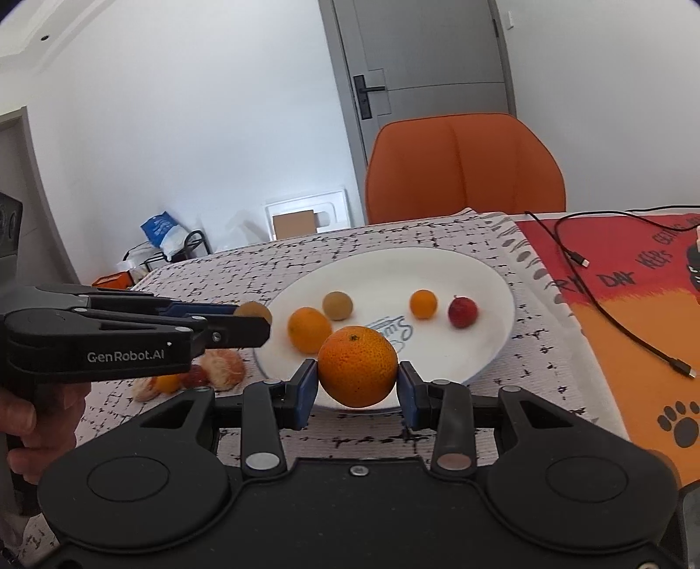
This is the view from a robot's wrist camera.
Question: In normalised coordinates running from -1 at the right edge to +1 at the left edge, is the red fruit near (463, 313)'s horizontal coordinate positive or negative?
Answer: Negative

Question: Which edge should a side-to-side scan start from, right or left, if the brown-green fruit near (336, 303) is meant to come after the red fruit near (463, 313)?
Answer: Right

